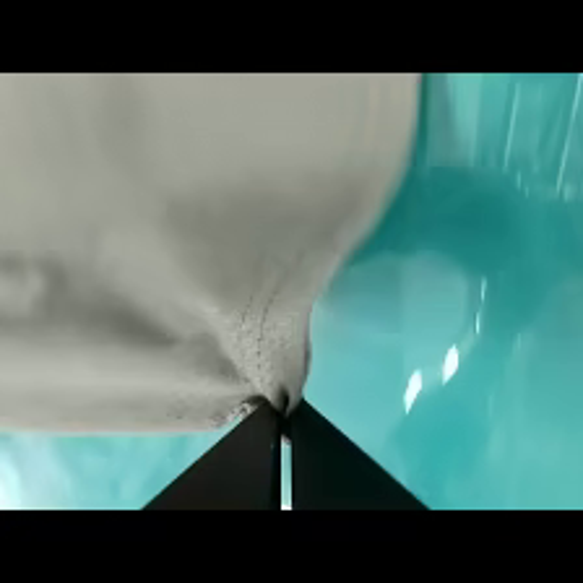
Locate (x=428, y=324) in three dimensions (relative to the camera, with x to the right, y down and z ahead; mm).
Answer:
(72, 0, 246)

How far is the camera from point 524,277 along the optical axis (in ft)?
0.74

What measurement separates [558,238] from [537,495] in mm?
115

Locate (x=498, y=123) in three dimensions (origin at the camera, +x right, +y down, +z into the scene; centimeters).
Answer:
(8.5, -7.0, 20.8)

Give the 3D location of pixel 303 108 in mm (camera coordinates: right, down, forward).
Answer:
(19, -81, 225)

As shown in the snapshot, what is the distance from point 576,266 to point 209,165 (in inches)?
5.71

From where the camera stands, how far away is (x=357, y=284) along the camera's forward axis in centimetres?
24.9

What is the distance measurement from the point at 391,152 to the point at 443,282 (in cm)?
5.5

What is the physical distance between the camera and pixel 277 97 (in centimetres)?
22.6

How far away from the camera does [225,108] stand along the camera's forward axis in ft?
0.77

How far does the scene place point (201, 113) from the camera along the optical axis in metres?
0.24

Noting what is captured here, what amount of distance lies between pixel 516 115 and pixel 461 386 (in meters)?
0.11

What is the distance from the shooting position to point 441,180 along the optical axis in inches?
8.75

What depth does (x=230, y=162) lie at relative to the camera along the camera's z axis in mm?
242

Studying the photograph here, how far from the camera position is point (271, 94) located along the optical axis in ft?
0.74

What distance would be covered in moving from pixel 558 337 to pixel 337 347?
0.09m

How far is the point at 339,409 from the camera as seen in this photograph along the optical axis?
0.28 meters

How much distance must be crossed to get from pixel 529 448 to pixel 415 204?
0.12 m
